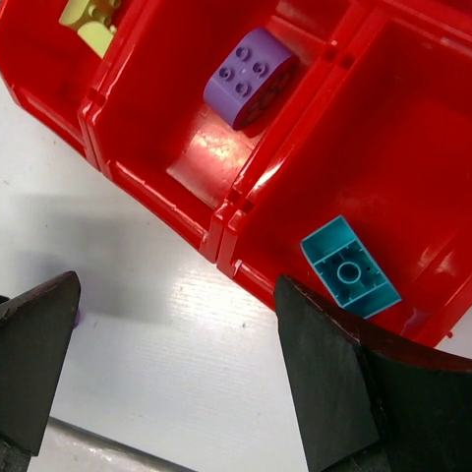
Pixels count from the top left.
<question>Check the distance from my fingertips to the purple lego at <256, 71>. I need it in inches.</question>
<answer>6.5</answer>
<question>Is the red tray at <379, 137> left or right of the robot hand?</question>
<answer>right</answer>
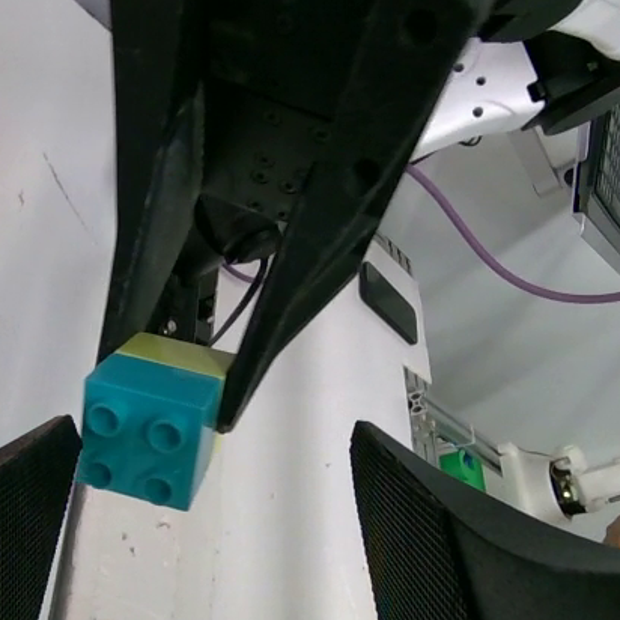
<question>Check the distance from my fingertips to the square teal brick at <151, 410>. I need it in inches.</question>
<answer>0.7</answer>
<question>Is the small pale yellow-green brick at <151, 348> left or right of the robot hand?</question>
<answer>left</answer>
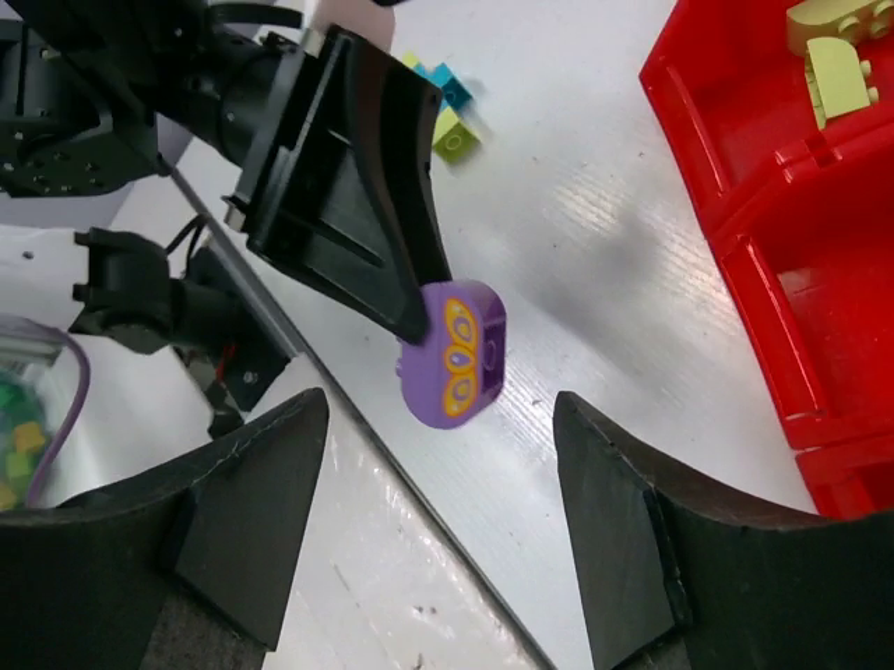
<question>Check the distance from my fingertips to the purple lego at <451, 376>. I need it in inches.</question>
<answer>3.2</answer>
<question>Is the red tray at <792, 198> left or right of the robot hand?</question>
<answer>right</answer>
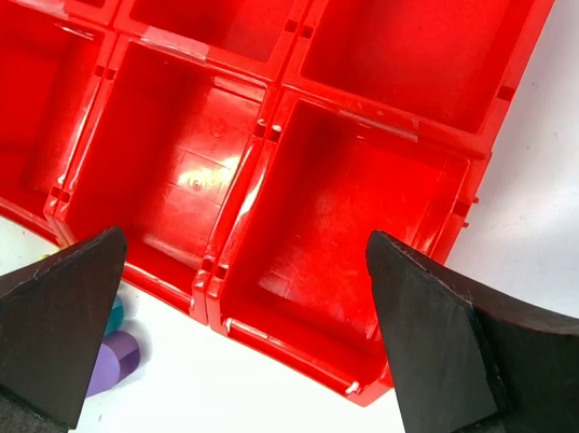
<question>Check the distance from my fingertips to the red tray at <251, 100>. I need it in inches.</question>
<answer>8.1</answer>
